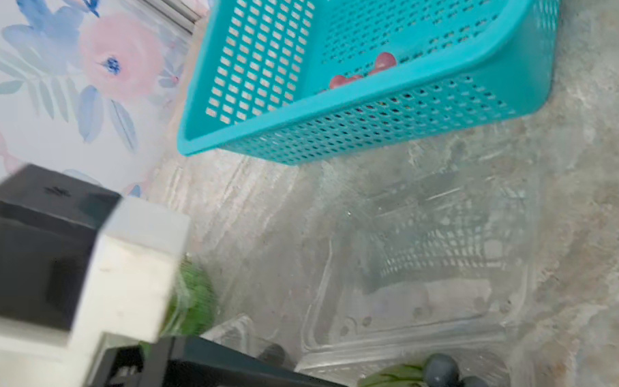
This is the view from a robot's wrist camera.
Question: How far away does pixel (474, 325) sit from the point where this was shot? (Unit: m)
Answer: 0.309

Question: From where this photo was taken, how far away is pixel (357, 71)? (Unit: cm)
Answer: 51.7

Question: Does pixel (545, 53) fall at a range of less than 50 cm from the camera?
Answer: yes

